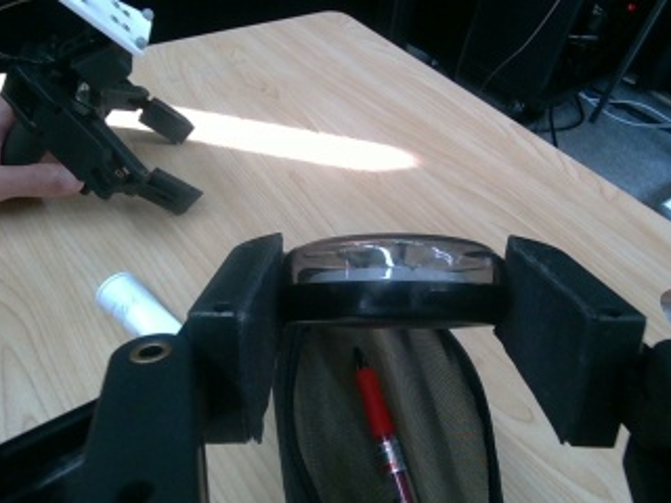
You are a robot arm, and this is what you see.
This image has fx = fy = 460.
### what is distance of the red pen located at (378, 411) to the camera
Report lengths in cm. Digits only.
24.4

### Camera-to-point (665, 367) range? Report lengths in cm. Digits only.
6.2

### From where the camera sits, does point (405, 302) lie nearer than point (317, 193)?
Yes

